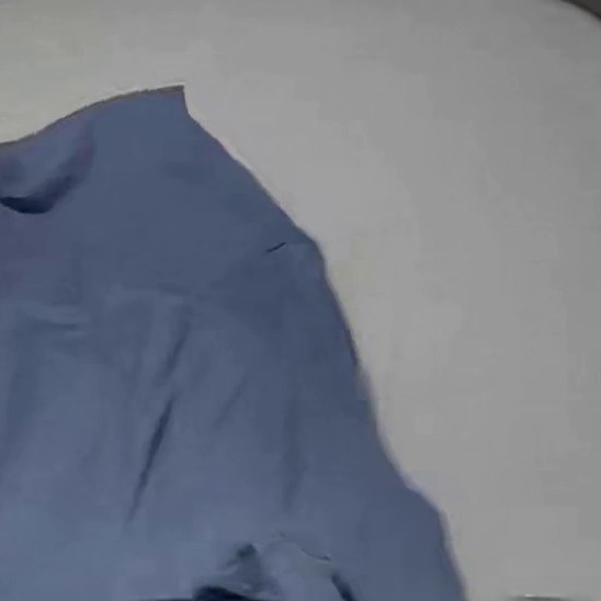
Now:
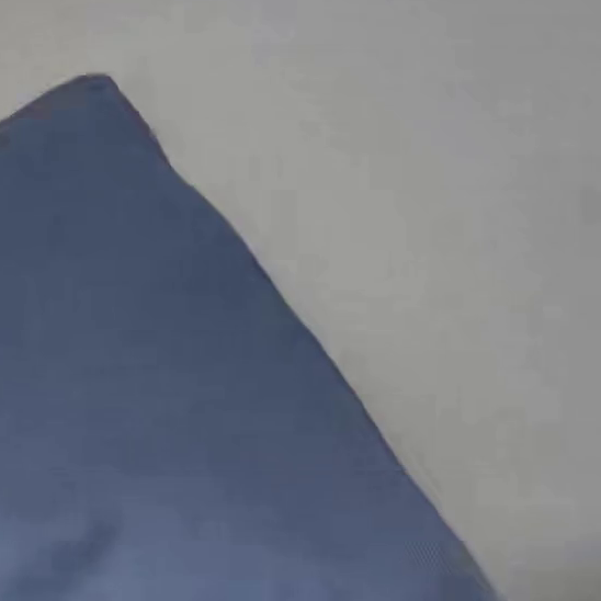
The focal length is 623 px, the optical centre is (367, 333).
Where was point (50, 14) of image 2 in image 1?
hidden
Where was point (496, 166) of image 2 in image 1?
[309, 227]
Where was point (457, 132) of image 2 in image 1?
[292, 211]
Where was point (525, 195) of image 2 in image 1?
[322, 240]
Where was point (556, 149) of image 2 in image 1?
[348, 218]
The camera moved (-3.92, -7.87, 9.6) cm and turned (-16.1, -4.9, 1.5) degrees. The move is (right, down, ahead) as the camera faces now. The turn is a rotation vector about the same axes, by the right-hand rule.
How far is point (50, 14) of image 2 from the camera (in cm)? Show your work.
Same point in image 1: hidden, so can't triangulate
Depth by eye ≈ 24.1 cm
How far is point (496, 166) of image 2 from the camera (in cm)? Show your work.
Same point in image 1: (309, 227)
Lens distortion: too large to triangulate
Depth by eye ≈ 15.9 cm
